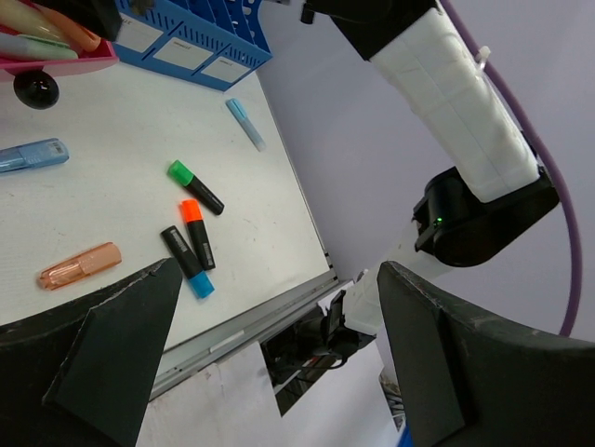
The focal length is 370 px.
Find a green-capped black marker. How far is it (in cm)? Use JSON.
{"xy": [178, 171], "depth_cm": 53.0}
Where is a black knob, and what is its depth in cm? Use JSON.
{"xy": [35, 88], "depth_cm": 28.3}
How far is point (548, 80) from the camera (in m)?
0.65
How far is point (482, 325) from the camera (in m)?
0.08
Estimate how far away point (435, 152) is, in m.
0.76
